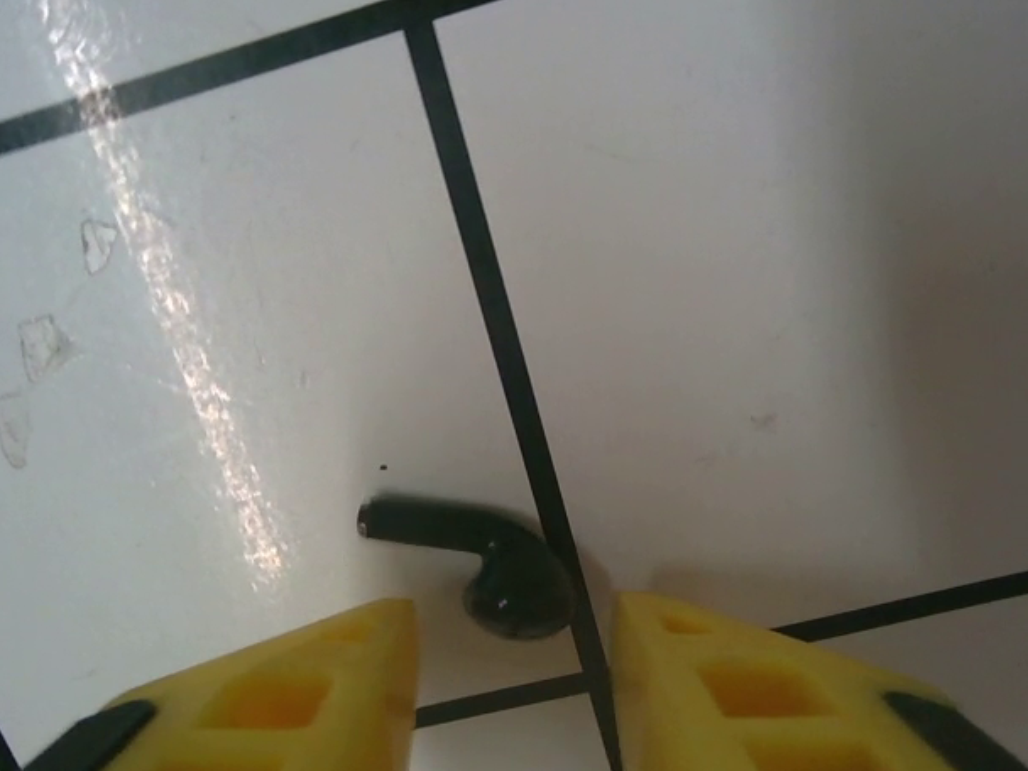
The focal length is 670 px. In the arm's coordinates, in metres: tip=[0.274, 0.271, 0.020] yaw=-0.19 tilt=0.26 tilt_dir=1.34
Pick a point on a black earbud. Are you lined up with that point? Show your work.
Black earbud: at (494, 563)
Going straight down, the gripper lands at: (511, 623)
Gap right in the image ≈ -0.002 m
Gap up in the image ≈ 0.008 m
Image right, in the arm's axes = (cos(yaw), sin(yaw)) = (cos(-0.19), sin(-0.19)) = (0.982, -0.189)
Image up, in the arm's axes = (-sin(yaw), cos(yaw)) = (0.189, 0.982)
Move = gap right × image right + gap up × image up = -0.002 × (0.982, -0.189) + 0.008 × (0.189, 0.982) = (0.000, 0.008) m
Goal = tip + move = (0.274, 0.271) + (0.000, 0.008) = (0.274, 0.279) m
Length of the move = √(0.000² + 0.008²) = 0.008 m
Lined up (within 0.02 m)? 0.008 < 0.02, so yes
